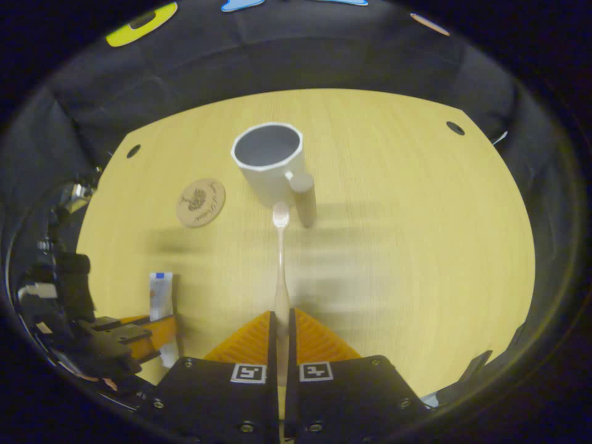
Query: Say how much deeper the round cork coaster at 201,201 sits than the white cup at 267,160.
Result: 1.6 inches
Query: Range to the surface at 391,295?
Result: 8.4 inches
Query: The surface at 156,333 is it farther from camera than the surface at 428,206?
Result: No
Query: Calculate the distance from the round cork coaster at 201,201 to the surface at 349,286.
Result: 10.3 inches
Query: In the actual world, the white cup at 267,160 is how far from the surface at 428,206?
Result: 9.9 inches
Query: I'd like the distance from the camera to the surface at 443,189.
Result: 10.4 inches
